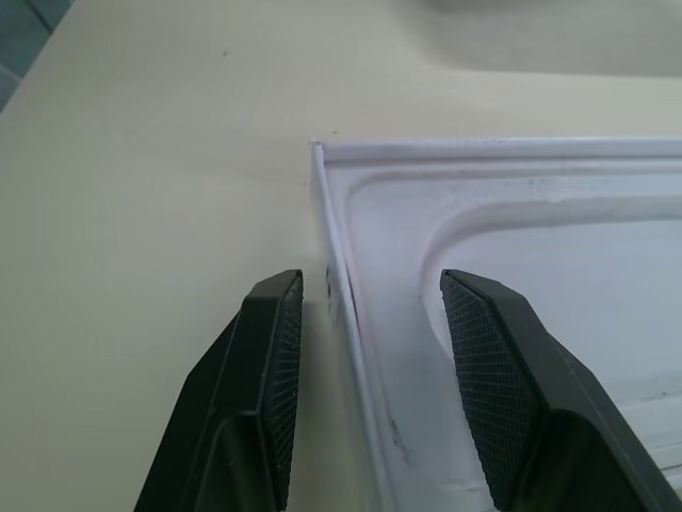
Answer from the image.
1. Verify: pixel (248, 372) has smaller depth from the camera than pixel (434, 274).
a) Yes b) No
a)
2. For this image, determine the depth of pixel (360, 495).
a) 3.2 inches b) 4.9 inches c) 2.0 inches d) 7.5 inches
a)
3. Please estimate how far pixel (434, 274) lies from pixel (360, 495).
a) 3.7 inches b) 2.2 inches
b)
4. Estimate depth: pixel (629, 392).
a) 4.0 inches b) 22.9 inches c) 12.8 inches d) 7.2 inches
a)
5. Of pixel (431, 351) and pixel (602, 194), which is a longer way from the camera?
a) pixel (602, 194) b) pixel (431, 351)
a)
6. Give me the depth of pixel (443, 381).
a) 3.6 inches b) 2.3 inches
a)
